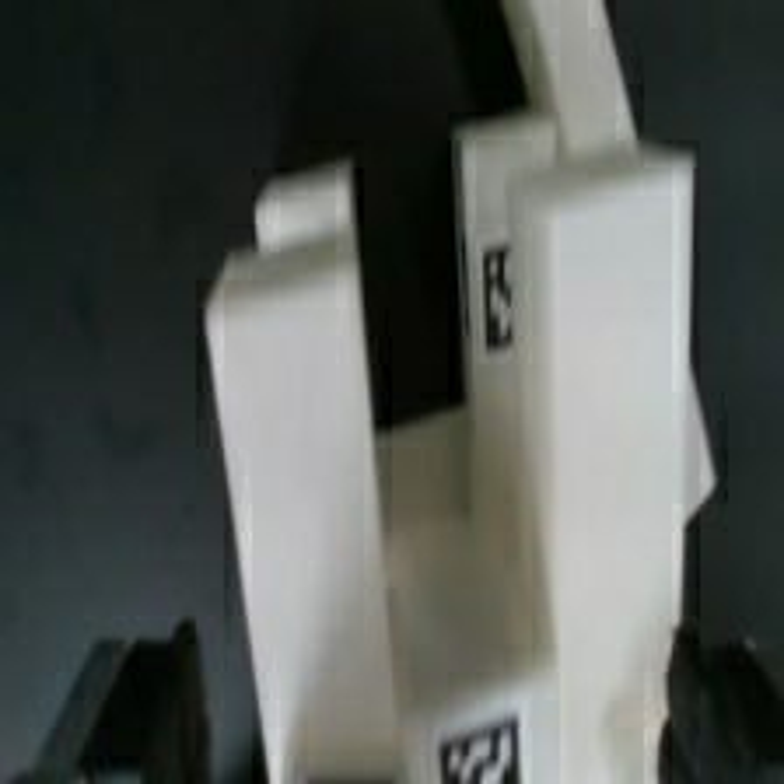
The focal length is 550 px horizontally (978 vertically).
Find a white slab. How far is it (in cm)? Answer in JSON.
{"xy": [285, 330], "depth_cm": 11.3}
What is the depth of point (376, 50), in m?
0.197
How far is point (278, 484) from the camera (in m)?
0.120
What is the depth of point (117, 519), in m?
0.218
